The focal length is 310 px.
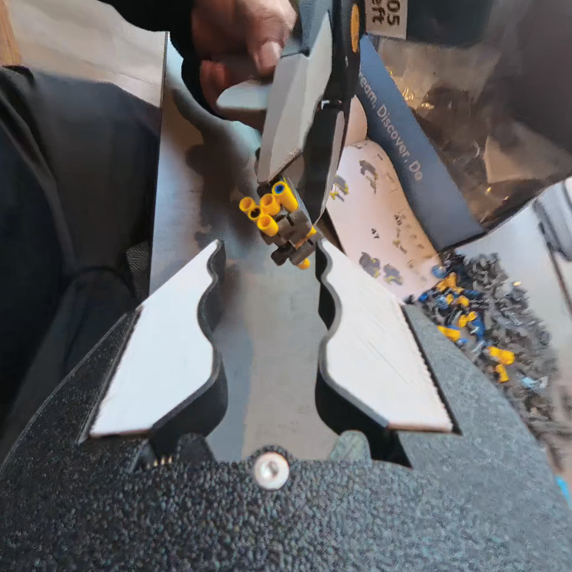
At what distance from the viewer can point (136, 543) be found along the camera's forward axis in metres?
0.044

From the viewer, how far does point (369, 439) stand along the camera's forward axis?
0.221 ft

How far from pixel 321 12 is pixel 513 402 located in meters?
0.379

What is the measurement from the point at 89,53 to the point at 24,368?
47.36 inches

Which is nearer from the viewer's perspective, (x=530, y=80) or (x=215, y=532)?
(x=215, y=532)

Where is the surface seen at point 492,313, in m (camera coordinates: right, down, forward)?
(0.237, 0.031, 0.370)

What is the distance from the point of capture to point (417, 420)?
6.6 cm

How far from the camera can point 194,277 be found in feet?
0.349

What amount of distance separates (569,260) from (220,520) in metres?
0.683

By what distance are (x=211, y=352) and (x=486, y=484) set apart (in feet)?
0.200

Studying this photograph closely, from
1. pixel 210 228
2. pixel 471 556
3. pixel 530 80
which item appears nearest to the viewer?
pixel 471 556

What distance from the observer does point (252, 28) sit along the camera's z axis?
0.168 m

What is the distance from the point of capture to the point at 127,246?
1.076ft

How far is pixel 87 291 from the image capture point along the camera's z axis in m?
0.265

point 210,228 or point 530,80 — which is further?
point 530,80

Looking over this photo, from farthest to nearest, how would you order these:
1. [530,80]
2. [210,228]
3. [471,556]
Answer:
[530,80] > [210,228] > [471,556]

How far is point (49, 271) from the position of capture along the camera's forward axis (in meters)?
0.221

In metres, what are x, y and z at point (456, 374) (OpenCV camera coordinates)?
(0.040, 0.021, 0.077)

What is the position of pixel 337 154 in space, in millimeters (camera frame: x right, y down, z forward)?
(35, -95, 219)

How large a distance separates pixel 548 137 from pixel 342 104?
0.999 feet

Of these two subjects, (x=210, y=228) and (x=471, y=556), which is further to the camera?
(x=210, y=228)

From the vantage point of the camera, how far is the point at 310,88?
0.152 meters

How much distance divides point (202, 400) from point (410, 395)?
0.046m
